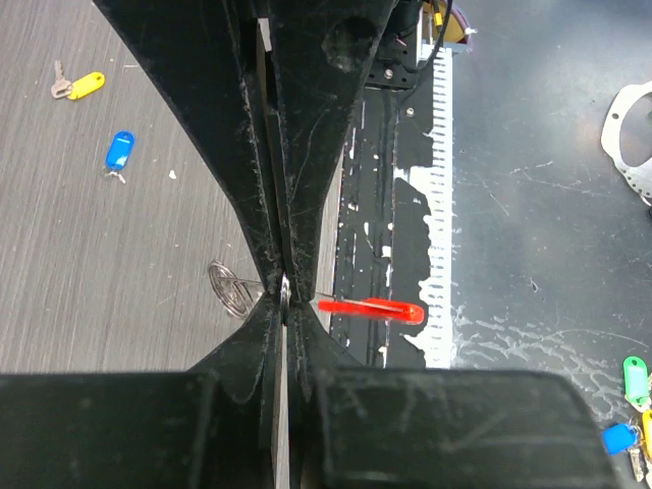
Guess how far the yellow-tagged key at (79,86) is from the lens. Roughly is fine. 19 inches.
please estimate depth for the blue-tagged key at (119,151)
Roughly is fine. 19 inches.
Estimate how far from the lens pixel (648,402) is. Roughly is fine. 19 inches.
